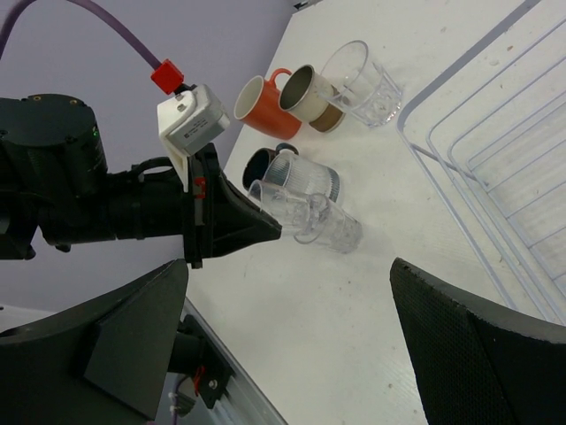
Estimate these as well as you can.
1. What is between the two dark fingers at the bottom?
Nothing, they are open and empty
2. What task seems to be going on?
Sorting or racking cups and glasses
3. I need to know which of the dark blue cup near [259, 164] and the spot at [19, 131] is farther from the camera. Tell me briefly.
That would be the dark blue cup near [259, 164].
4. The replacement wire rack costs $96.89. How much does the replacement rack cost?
$96.89
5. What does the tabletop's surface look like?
It is pale with small specks scattered over it.
